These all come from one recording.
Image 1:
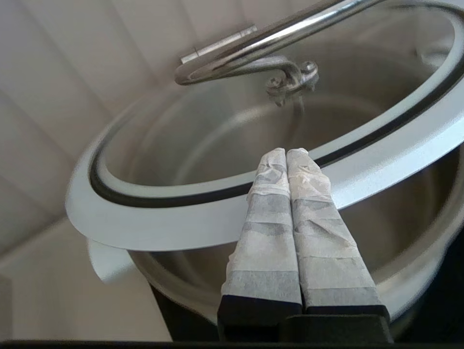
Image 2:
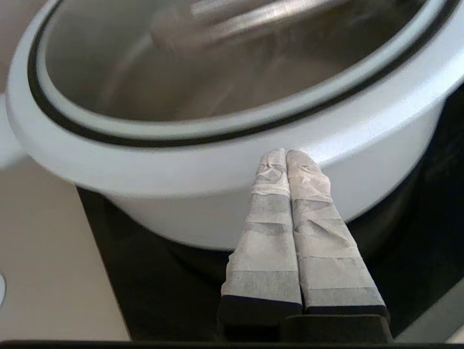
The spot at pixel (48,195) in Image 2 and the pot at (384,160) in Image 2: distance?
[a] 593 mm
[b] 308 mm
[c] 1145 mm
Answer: b
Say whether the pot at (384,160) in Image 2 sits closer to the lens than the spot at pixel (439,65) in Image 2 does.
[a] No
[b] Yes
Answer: a
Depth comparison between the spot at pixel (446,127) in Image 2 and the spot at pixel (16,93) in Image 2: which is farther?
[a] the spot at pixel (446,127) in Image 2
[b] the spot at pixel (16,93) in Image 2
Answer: a
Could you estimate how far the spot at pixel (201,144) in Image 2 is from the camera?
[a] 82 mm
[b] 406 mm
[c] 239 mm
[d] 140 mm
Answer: d
